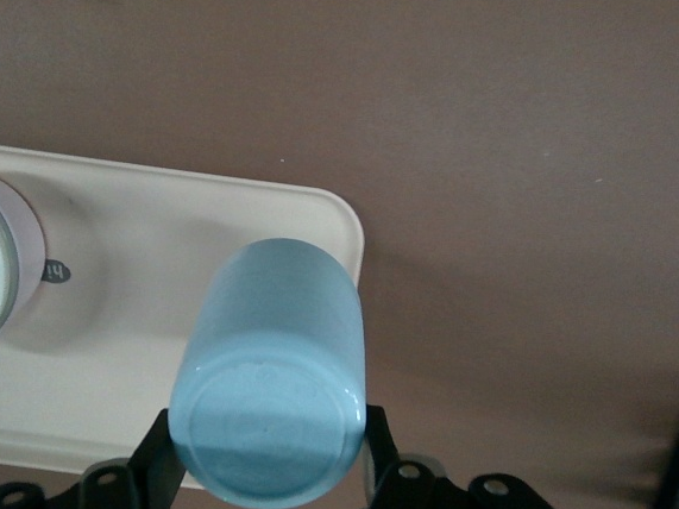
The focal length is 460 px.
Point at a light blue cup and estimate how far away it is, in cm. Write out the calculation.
Position in the image: (268, 406)
Edge pixels: (178, 374), (364, 374)
Apparent span = 364 - 178 = 186 px
Actual span ≈ 5.3 cm
Depth = focal length · actual span / apparent span = 460 · 5.3 / 186 = 13.1 cm
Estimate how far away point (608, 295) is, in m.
0.302
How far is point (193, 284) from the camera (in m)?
0.301
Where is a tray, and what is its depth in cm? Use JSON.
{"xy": [67, 388], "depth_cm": 31.9}
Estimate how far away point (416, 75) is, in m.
0.274
